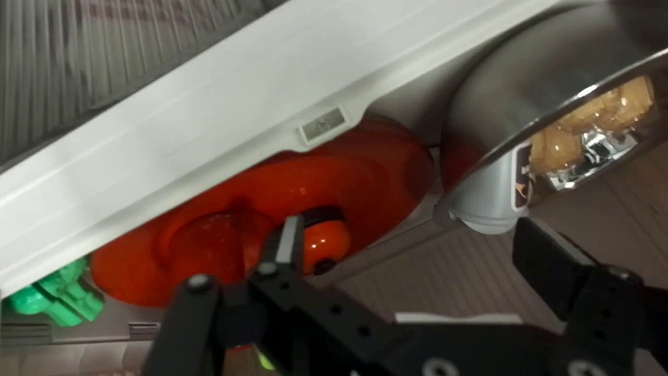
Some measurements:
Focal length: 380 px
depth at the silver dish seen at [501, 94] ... 20.0 cm
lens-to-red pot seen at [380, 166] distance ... 27.2 cm
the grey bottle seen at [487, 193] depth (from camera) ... 21.2 cm
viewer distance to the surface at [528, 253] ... 14.6 cm
